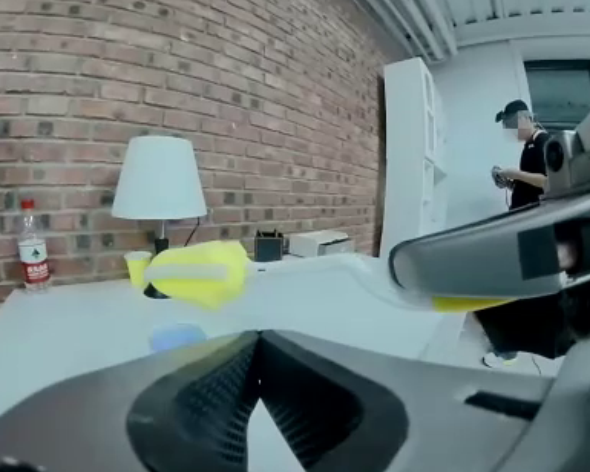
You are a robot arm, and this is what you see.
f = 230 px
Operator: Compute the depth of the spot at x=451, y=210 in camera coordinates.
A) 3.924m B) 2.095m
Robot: B)
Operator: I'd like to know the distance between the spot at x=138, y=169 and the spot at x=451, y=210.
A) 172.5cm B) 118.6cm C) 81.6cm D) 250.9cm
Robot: D)
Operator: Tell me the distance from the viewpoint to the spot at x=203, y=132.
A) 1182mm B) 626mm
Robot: B)
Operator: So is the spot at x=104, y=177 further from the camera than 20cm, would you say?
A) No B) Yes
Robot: B)
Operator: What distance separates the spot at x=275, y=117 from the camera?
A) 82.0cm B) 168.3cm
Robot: A)
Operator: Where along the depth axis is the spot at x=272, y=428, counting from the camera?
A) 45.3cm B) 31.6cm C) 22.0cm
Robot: C)
